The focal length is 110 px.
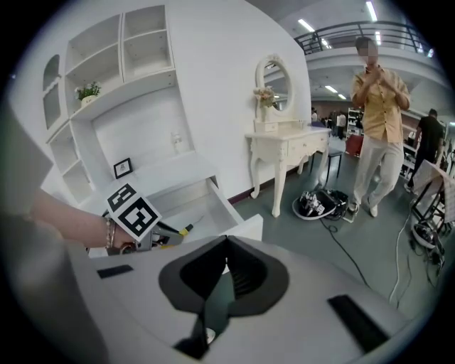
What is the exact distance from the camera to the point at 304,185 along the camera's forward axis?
139.3cm

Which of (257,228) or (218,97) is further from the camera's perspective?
(218,97)

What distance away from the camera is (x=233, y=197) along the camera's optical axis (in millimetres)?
1264

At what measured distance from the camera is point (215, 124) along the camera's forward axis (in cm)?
83.3

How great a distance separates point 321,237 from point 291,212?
0.406m

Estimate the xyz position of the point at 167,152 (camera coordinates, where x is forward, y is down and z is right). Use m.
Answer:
(0.751, -0.235, -0.479)

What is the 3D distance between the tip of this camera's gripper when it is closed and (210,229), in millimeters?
231

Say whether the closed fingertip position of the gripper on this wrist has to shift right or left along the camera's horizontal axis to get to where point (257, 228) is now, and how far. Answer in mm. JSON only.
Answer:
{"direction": "right", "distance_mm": 62}

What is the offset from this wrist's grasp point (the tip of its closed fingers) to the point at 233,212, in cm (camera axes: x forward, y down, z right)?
(15.0, 1.9, 1.6)

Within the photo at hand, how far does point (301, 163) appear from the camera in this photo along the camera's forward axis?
5.330ft

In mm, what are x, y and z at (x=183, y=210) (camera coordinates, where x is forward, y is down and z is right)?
(397, 111, -181)

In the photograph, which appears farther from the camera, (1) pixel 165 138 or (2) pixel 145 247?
(1) pixel 165 138

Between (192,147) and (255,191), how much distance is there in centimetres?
90.3

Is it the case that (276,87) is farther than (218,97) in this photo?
Yes

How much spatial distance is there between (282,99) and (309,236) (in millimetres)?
1541

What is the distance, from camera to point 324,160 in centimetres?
116.3

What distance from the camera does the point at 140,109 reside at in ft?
1.750

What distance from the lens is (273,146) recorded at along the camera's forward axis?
2.531 ft

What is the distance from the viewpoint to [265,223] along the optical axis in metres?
1.015

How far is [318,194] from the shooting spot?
3.307 ft

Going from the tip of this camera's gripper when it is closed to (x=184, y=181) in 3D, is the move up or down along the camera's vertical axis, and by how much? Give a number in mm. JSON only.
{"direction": "up", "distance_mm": 56}

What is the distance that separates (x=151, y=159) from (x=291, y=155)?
1095 mm

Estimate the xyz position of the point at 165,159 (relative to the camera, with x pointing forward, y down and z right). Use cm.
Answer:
(60.0, -14.4, -40.0)

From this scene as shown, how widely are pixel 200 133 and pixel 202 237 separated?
0.778 metres

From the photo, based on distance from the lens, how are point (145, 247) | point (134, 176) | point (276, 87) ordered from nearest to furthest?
point (145, 247) → point (134, 176) → point (276, 87)

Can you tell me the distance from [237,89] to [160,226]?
43.80 inches

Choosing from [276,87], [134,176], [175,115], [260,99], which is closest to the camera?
[134,176]
